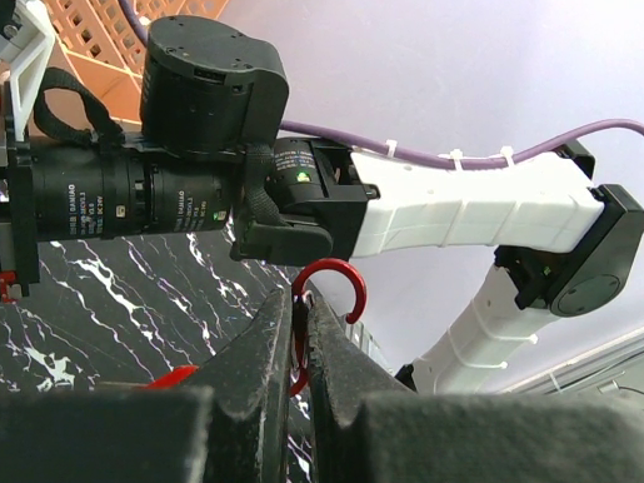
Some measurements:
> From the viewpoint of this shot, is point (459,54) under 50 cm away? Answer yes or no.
No.
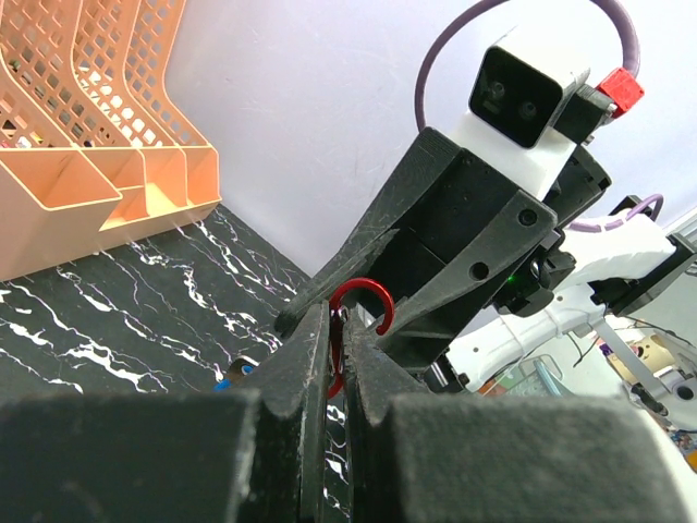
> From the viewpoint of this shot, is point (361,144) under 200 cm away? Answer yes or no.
Yes.
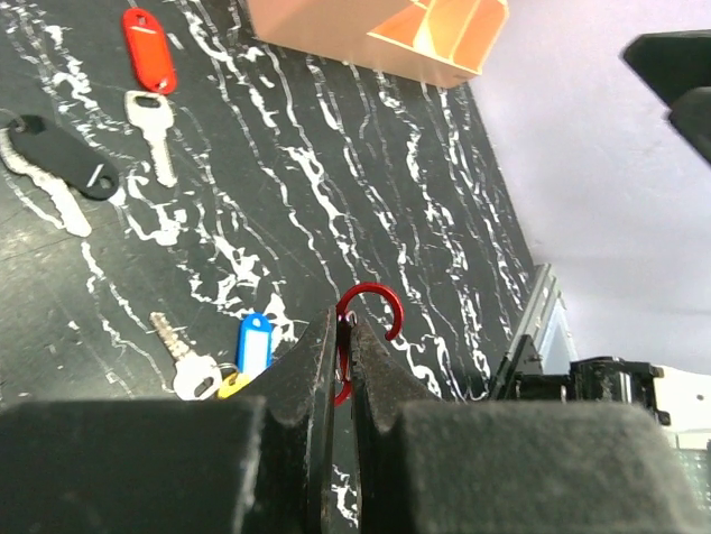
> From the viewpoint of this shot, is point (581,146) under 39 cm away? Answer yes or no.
No.
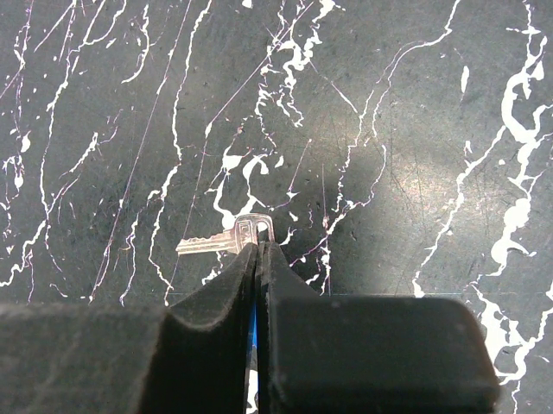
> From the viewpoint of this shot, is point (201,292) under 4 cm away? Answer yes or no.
No.
